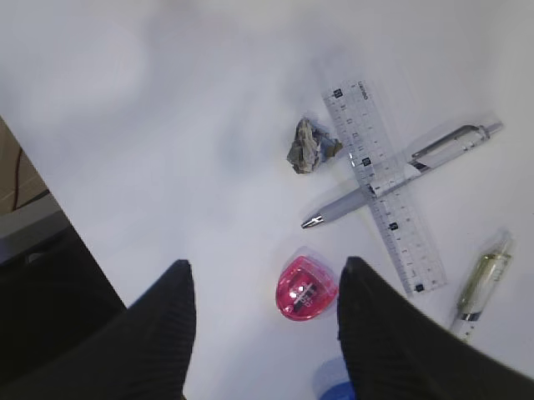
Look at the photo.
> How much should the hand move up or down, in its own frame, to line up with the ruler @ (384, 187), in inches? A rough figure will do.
2 down
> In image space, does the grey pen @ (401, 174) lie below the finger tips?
no
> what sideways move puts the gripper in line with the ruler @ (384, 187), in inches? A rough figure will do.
3 to the right
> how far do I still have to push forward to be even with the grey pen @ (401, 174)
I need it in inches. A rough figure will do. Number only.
6
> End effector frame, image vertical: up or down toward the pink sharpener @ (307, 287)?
down
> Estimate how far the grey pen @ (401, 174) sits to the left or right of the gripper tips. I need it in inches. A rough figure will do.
4 to the right
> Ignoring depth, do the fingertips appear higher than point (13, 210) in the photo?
no
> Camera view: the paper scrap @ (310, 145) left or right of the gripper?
right
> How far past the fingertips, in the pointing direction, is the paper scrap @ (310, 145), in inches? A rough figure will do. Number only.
6
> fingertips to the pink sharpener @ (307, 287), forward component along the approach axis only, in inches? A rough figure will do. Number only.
5
